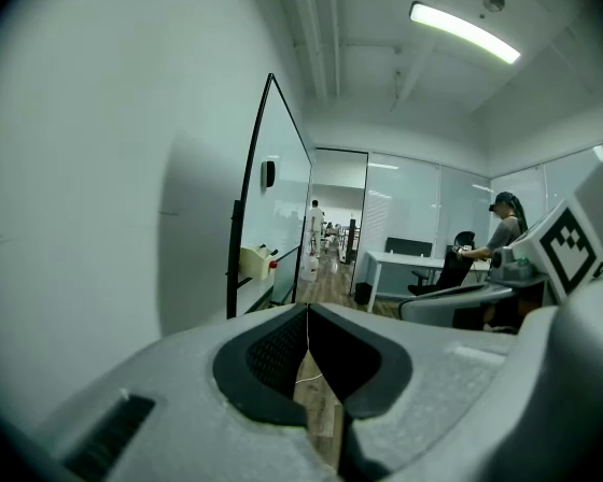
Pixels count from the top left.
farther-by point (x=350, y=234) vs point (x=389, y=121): 1.13 m
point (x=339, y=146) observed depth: 2.35 m
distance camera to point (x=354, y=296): 2.47 m
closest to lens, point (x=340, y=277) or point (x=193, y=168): Point (x=193, y=168)
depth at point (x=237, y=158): 1.04 m
